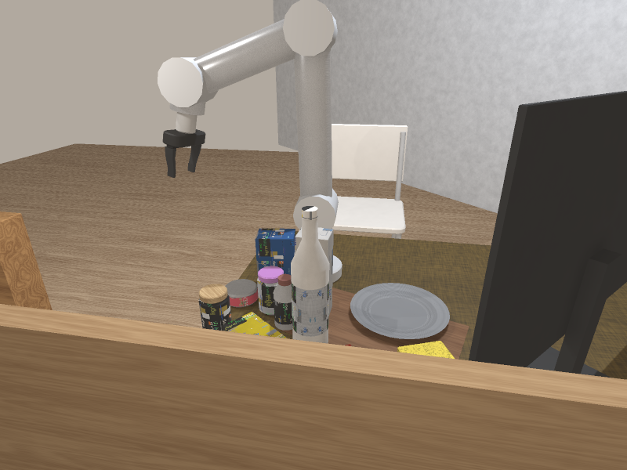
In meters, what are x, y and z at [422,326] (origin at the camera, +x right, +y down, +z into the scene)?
(0.244, 0.204, 0.891)

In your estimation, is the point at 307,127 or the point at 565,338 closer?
the point at 565,338

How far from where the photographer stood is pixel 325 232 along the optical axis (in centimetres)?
86.8

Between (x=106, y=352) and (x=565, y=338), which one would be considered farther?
(x=565, y=338)

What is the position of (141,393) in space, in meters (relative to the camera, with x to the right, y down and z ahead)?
(-0.106, 0.098, 0.245)

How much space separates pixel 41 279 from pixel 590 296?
207.0cm

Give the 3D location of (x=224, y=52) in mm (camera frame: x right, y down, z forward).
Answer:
(-198, -408, 888)

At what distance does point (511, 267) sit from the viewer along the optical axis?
1.441 ft

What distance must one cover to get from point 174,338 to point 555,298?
54.3 centimetres

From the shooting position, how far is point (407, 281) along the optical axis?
108.1cm

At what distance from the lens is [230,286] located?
39.16 inches

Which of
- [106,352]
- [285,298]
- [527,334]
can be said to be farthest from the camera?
[285,298]

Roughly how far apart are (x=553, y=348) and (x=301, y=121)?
728 mm

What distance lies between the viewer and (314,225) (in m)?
0.735

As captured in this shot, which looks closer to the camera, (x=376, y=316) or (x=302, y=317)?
(x=302, y=317)

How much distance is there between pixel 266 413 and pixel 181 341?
65 millimetres

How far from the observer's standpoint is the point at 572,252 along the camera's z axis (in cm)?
54.8

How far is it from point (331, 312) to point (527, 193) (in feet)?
2.022

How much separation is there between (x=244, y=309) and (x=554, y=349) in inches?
26.68

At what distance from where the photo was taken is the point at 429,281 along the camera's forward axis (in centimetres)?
108.1

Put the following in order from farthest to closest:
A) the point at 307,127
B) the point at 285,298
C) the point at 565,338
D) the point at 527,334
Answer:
1. the point at 307,127
2. the point at 285,298
3. the point at 565,338
4. the point at 527,334

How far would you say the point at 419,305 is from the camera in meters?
0.970

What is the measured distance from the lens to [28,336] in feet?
0.798
